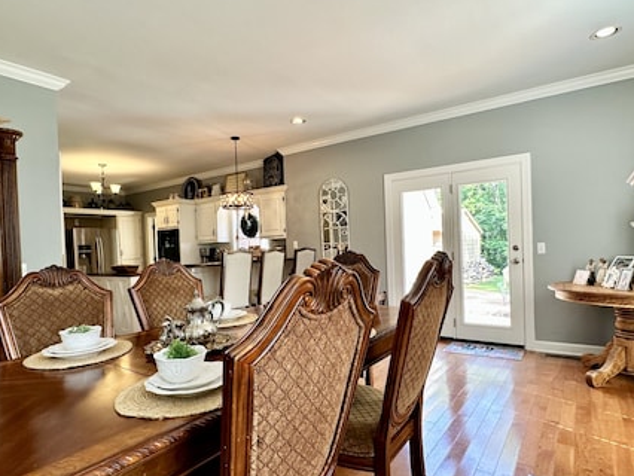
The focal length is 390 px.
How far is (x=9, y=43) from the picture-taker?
8.44 ft

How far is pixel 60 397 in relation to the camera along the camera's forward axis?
1.04 m

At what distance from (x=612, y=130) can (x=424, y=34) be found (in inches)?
79.7

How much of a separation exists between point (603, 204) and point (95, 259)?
314 inches

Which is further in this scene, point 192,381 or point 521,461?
point 521,461

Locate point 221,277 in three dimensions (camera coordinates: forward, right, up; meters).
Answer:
(4.40, -1.09, -0.46)

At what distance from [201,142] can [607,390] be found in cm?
483

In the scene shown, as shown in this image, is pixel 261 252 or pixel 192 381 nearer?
pixel 192 381

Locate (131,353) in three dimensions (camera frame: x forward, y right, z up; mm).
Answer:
(1465, -708, -443)

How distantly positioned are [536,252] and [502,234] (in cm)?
36

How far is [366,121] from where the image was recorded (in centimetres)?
453

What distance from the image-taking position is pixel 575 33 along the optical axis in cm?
277

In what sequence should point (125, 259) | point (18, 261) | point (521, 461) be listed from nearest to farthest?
point (521, 461) < point (18, 261) < point (125, 259)

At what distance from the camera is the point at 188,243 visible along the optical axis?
679cm

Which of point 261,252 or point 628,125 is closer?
point 628,125

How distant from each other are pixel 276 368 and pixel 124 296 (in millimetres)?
3787

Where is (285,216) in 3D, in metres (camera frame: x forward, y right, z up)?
(5.65, -0.47, 0.30)

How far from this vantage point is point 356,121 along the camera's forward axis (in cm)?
451

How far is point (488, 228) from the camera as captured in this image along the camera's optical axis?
4.07 m

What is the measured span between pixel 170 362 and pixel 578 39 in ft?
11.1

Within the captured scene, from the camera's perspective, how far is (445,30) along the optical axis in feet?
8.71

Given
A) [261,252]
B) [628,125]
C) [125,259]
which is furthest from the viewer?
[125,259]

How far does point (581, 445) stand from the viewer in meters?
2.06
